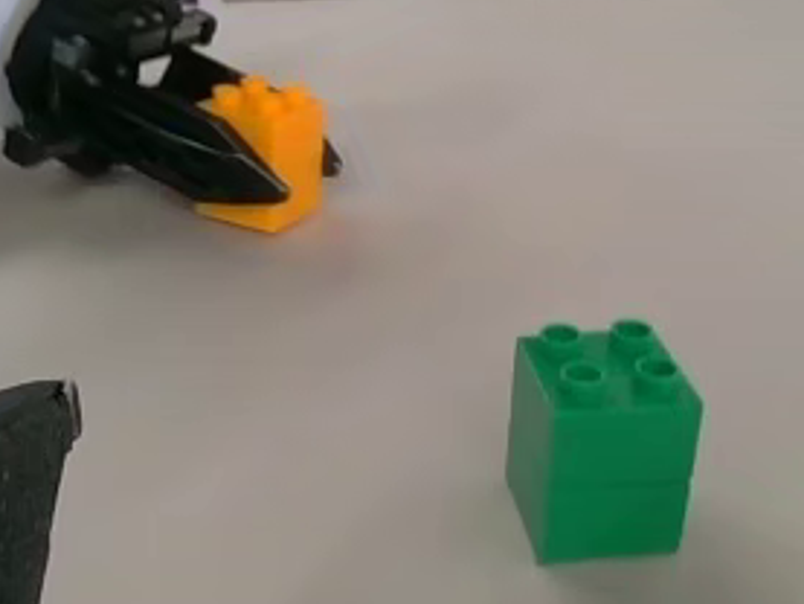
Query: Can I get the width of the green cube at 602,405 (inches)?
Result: About 1.6 inches across.
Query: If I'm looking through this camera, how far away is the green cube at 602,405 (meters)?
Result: I'd say 0.231 meters.
